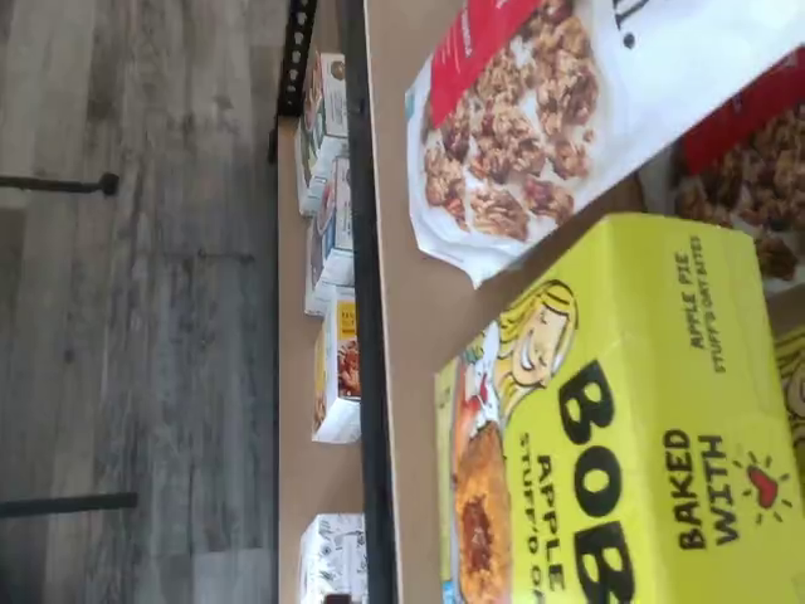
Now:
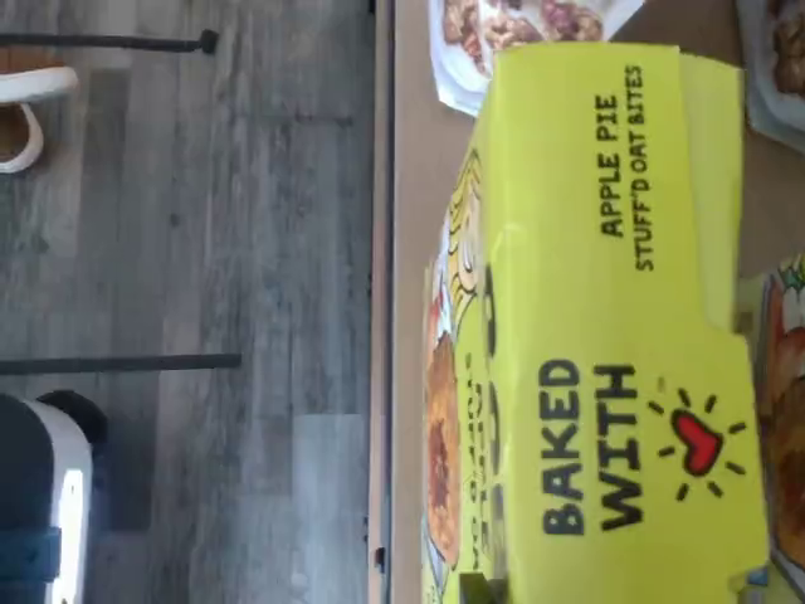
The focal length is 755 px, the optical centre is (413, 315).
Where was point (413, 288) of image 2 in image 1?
[408, 405]
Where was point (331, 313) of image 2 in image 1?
[234, 446]
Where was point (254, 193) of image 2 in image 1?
[154, 327]
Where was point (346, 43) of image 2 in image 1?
[246, 188]
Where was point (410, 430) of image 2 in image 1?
[415, 531]
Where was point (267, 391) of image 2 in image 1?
[166, 531]
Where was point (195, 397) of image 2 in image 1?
[87, 540]
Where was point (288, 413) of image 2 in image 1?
[188, 552]
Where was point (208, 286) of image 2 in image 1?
[104, 422]
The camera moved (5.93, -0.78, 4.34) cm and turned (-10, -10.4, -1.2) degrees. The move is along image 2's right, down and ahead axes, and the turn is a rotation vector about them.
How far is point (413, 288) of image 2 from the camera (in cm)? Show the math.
Same point in image 1: (408, 405)
Lens distortion: small
Without the rotation = (408, 405) rotated by (10, 10.4, 1.2) degrees = (546, 274)
Parallax in x = 546 - 413 = 133 px
Pixels from centre = 546 - 413 = 133 px
Depth = (focal length · move right - pixels from centre · move ahead) / parallax = (755 · 5.93 - 133 · 4.34) / 133 = (4477.15 - 577.22) / 133 = 3899.93 / 133 = 29.3 cm
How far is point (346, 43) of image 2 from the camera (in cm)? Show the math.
Same point in image 1: (246, 188)
Lens distortion: small
Without the rotation = (246, 188) rotated by (10, 10.4, 1.2) degrees = (386, 49)
Parallax in x = 386 - 346 = 40 px
Pixels from centre = 386 - 413 = -27 px
Depth = (focal length · move right - pixels from centre · move ahead) / parallax = (755 · 5.93 - (-27) · 4.34) / 40 = (4477.15 - (-117.18)) / 40 = 4594.33 / 40 = 114.9 cm
